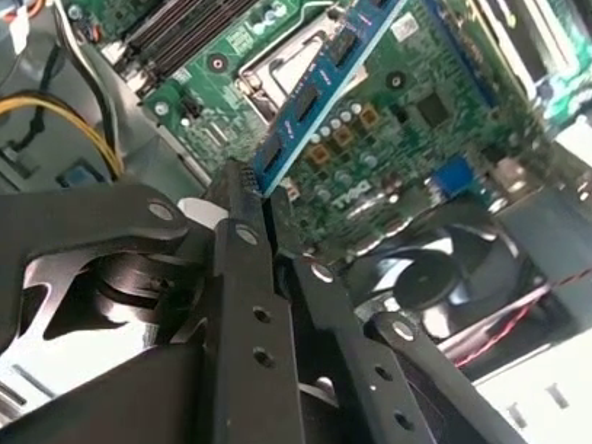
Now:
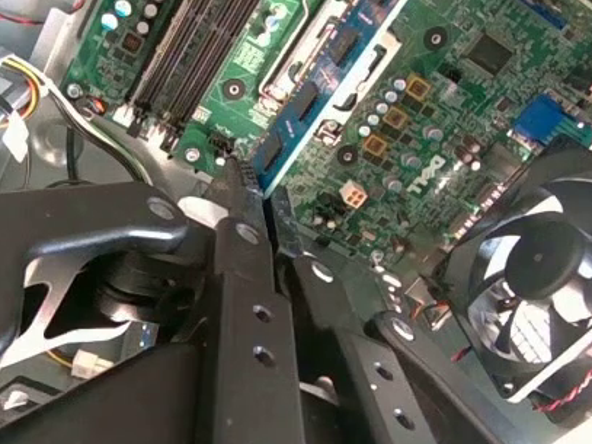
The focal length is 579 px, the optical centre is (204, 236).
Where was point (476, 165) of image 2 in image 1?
[394, 198]
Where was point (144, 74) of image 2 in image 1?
[146, 21]
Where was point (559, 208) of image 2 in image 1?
[449, 248]
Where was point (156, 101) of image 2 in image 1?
[146, 48]
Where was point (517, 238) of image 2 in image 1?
[409, 262]
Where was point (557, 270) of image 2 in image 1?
[434, 292]
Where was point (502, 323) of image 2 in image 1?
hidden
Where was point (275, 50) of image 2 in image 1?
[264, 42]
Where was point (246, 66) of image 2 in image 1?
[235, 46]
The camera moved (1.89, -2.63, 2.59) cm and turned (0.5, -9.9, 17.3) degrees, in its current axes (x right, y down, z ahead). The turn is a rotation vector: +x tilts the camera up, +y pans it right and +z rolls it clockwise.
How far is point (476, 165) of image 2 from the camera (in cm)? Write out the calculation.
In image 1: (394, 198)
Lens distortion: small
With the camera's turn undone = (394, 198) rotated by (-0.5, 9.9, -17.3) degrees = (490, 126)
Disparity in y = 126 - 165 = -39 px
Pixels from centre = 126 - 236 = -110 px
Depth = (focal length × move down - pixels from centre × move ahead) / disparity = (579 × (-2.63) - (-110) × 2.59) / (-39) = (-1522.77 - (-284.9)) / (-39) = -1237.87 / (-39) = 31.7 cm
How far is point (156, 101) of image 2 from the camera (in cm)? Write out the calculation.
In image 1: (146, 48)
Lens distortion: small
With the camera's turn undone = (146, 48) rotated by (-0.5, 9.9, -17.3) degrees = (193, 66)
Disparity in x = 193 - 156 = 37 px
Pixels from centre = 193 - 204 = -11 px
Depth = (focal length × move right - pixels from centre × move ahead) / disparity = (579 × 1.89 - (-11) × 2.59) / 37 = (1094.31 - (-28.49)) / 37 = 1122.8 / 37 = 30.3 cm
